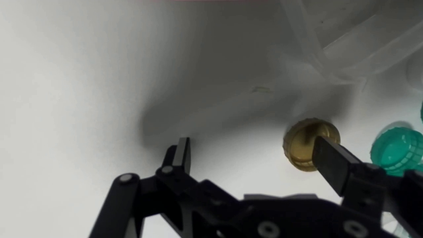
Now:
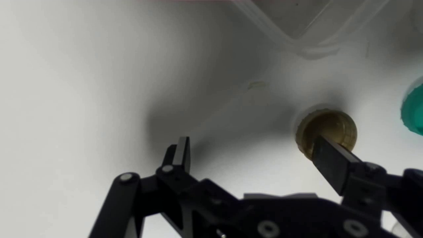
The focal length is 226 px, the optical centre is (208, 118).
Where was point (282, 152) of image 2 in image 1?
[265, 156]
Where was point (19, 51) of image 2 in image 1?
out of view
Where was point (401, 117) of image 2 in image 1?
[370, 152]
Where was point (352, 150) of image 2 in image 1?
hidden
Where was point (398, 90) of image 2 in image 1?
[376, 127]
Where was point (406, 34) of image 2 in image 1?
[400, 80]
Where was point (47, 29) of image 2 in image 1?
out of view
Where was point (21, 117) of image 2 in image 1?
out of view
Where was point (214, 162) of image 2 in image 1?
[200, 150]
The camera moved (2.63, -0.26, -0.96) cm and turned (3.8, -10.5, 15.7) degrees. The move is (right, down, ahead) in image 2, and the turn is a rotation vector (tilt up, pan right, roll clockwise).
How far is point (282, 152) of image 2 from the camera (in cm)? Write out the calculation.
Same point in image 1: (265, 156)
Lens distortion: small
Corrected for the turn = (265, 156) rotated by (-3.8, 10.5, -15.7) degrees = (323, 150)
Parallax in x = 323 − 282 = 41 px
Pixels from centre = 323 − 208 = 115 px
Depth = (focal length × move right − pixels from centre × move ahead) / parallax = (226 × 2.63 − 115 × (-0.96)) / 41 = (594.38 − (-110.4)) / 41 = 704.78 / 41 = 17.2 cm
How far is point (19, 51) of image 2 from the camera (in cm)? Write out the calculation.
Same point in image 1: out of view, so can't triangulate
Estimated depth ≈ 14.5 cm
